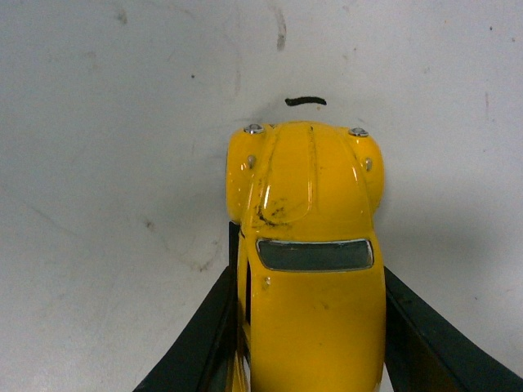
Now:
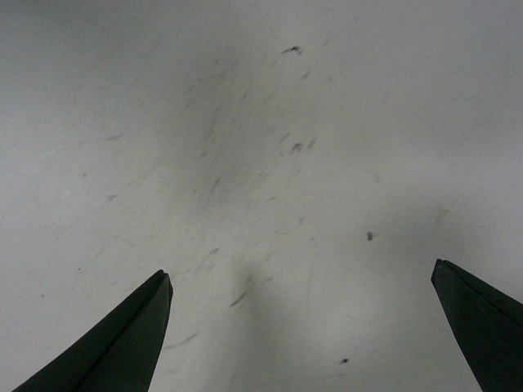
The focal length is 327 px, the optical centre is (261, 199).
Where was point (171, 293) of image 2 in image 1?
on the gripper
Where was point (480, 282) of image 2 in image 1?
on the gripper
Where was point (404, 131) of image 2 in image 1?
out of view
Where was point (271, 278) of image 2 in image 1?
out of view
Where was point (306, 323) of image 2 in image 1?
out of view
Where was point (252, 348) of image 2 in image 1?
out of view
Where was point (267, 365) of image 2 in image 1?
out of view
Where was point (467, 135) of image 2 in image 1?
out of view
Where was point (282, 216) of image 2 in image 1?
out of view
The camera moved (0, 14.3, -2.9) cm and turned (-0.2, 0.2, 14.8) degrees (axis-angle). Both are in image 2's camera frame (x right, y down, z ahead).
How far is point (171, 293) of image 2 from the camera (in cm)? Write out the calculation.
Match in image 1: it moves with the camera, so can't triangulate
Estimated depth ≈ 10.3 cm
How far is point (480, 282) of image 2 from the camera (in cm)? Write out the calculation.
Match in image 1: it moves with the camera, so can't triangulate
Estimated depth ≈ 8.5 cm
